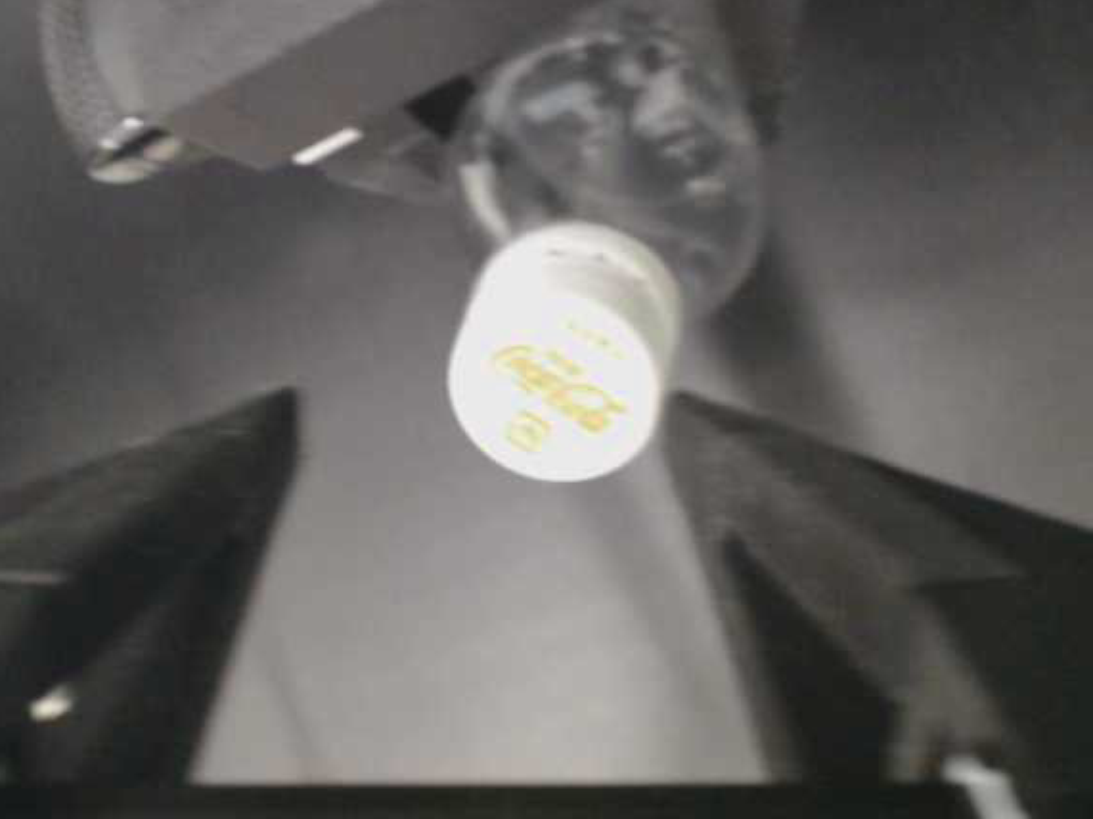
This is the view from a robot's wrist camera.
Q: From this photo, how wide is the cap at pixel (567, 351)?
[1] 51 millimeters
[2] 31 millimeters
A: 2
Q: camera to the cap at pixel (567, 351) distance pls
[1] 169 millimeters
[2] 256 millimeters
A: 1
